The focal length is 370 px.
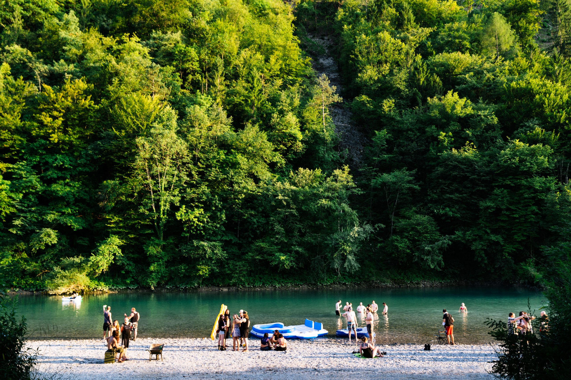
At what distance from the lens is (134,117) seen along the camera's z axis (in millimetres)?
34469

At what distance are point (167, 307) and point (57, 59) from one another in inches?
1371

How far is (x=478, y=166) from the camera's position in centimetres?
3556

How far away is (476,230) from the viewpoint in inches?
1351

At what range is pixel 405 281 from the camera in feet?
114

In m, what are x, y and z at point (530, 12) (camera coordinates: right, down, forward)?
(35.85, -25.98, 54.31)

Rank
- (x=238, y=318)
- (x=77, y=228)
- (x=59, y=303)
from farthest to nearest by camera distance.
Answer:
(x=77, y=228) → (x=59, y=303) → (x=238, y=318)

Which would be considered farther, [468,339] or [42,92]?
[42,92]

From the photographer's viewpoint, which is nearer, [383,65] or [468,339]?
[468,339]

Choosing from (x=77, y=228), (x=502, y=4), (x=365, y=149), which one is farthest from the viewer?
(x=502, y=4)

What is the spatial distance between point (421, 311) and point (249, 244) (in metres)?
17.8

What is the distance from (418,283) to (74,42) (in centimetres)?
4512

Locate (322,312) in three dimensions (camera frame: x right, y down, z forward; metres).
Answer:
(2.34, 7.78, 23.56)

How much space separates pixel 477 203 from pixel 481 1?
46.0 metres

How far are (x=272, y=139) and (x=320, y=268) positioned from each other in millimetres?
15341

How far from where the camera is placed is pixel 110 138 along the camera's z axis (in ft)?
116

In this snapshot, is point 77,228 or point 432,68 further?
point 432,68

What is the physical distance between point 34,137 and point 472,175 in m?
41.6

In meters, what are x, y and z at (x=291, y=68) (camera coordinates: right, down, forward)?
(0.84, -16.75, 51.09)

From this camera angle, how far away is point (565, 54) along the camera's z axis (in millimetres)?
51625

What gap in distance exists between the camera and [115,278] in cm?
3291

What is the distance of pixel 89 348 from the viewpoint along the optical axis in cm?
1560

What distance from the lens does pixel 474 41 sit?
5125 cm
